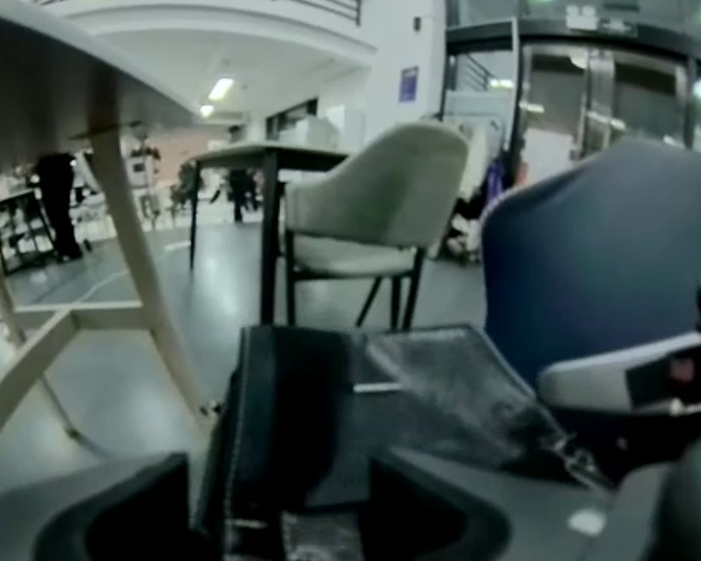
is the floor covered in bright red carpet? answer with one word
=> no
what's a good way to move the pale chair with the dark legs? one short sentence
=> grip it firmly by the backrest and lift it a little so the legs don't scrape the floor.
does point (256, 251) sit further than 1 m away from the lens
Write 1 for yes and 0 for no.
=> 1
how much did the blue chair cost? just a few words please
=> can't tell from a photo
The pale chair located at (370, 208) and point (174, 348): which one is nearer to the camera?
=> Point (174, 348)
